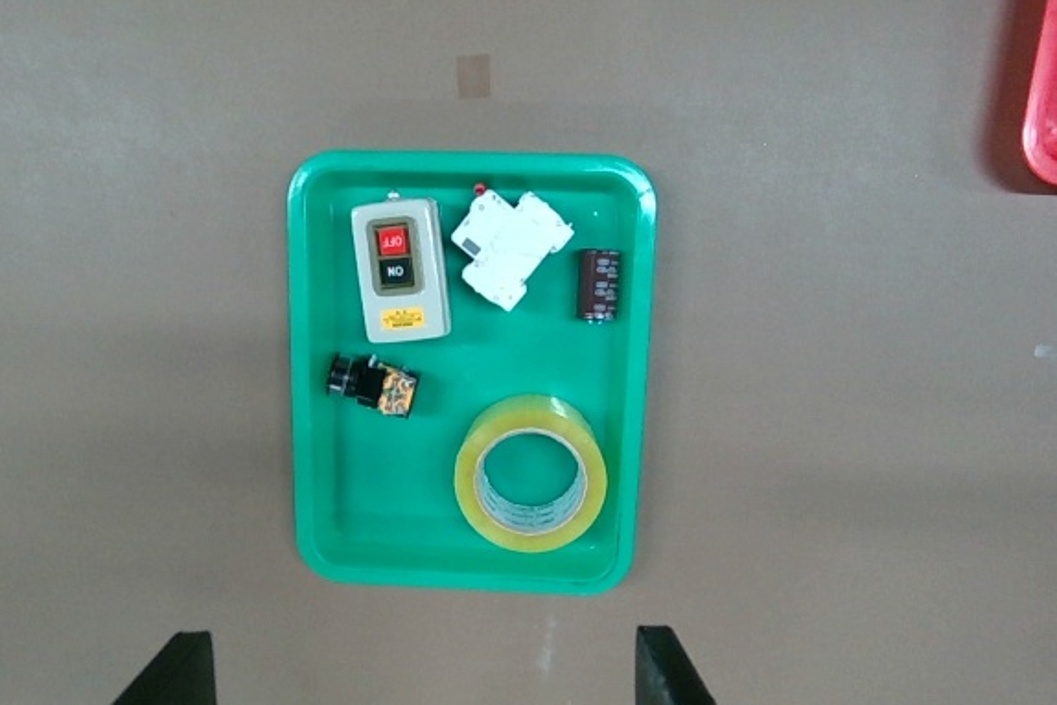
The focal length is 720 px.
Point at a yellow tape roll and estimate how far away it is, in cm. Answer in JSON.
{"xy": [551, 525], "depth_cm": 52.7}
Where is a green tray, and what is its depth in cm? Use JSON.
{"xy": [380, 520], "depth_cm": 57.8}
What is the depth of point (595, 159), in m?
0.490
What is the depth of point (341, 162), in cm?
49.9
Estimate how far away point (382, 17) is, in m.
0.504
